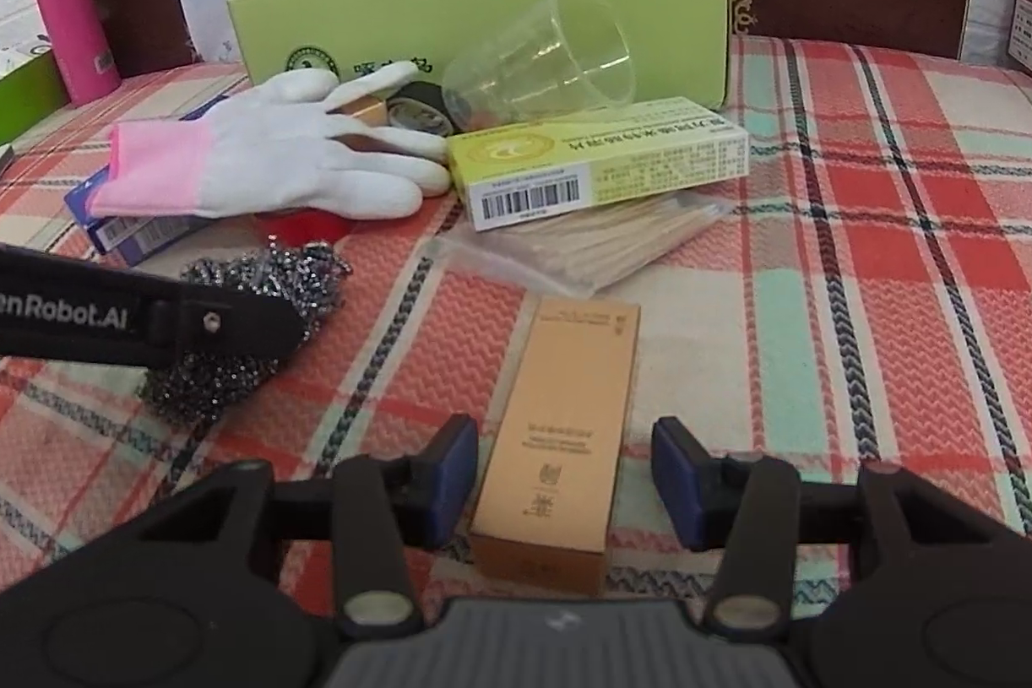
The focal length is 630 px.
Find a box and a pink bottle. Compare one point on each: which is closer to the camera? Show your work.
Box: pixel (548, 489), depth ≈ 12.7 cm
Pink bottle: pixel (102, 81), depth ≈ 51.3 cm
Comparison: 12.7 < 51.3
Closer to the camera: box
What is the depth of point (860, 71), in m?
0.35
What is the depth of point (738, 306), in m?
0.21
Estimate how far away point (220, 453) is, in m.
0.17
